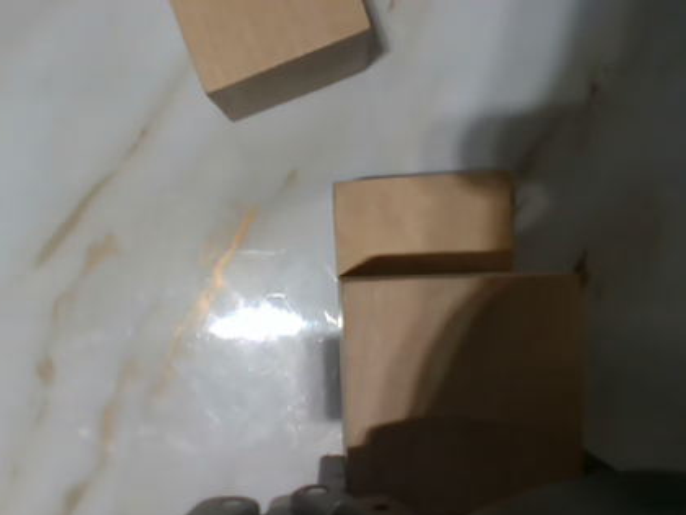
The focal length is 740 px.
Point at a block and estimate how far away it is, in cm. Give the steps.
Position in the image: (420, 223)
Endpoints: (335, 227), (511, 221)
Size in the image = sqrt((511 - 335)**2 + (227 - 221)**2) = 176 px
Real size ~ 5.6 cm
Depth = focal length * real size / size in the image = 740 * 5.6 / 176 = 23.5 cm
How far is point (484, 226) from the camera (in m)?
0.24
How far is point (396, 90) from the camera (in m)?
0.29
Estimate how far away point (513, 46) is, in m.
0.29
